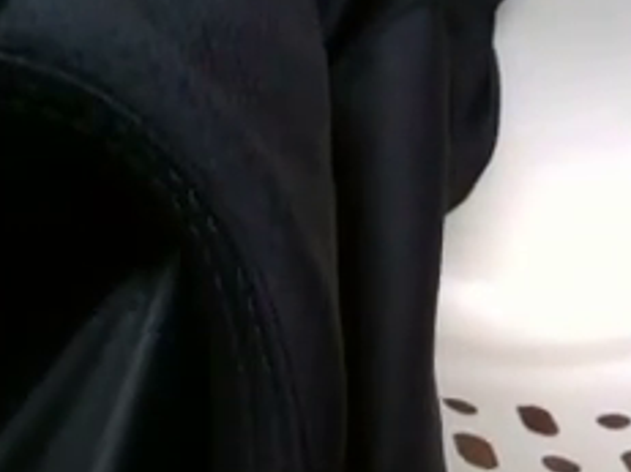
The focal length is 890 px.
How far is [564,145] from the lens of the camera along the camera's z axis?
0.370m

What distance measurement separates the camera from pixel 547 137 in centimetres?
36.9

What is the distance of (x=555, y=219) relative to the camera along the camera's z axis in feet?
1.205

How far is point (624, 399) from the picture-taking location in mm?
319

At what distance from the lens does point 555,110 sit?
370 millimetres

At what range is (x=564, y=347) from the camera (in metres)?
0.353

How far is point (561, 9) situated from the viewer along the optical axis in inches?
14.45

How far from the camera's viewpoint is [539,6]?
0.366 metres
